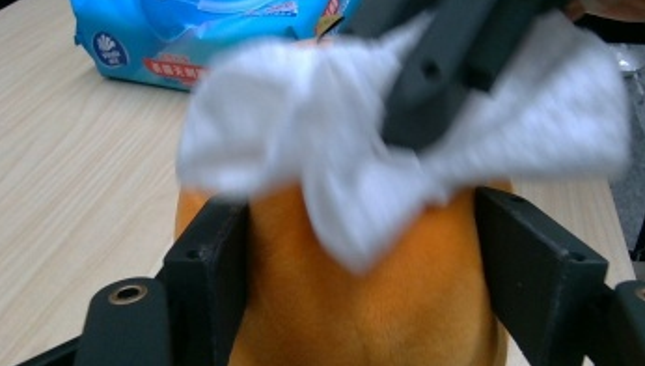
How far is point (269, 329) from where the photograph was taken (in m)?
0.081

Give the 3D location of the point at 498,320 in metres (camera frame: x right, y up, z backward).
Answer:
(0.038, -0.030, -0.086)

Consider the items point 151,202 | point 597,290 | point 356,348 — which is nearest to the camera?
point 597,290

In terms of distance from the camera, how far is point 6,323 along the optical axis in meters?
0.192

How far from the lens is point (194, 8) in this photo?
0.913 ft

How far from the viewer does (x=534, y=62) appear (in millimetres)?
79

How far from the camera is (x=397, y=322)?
0.079 meters

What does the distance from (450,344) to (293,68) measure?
5.8cm

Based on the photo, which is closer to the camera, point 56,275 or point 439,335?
point 439,335

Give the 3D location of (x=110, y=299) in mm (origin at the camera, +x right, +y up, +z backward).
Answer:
(-32, -18, -62)

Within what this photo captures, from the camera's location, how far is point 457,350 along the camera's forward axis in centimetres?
7.7

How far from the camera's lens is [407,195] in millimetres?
77

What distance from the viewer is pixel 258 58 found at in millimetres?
63

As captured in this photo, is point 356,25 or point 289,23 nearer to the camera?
point 356,25

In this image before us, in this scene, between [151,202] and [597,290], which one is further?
[151,202]

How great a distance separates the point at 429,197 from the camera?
8.0cm

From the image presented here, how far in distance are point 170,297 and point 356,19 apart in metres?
0.059

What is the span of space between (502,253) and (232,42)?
0.230 meters

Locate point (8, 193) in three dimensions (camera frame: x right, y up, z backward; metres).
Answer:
(-0.197, -0.006, -0.255)

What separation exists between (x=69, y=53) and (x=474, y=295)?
42.7cm

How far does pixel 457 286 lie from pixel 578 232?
0.164m

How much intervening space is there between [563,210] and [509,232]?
163 millimetres

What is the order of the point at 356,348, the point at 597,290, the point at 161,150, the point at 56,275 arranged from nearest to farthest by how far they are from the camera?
the point at 597,290, the point at 356,348, the point at 56,275, the point at 161,150
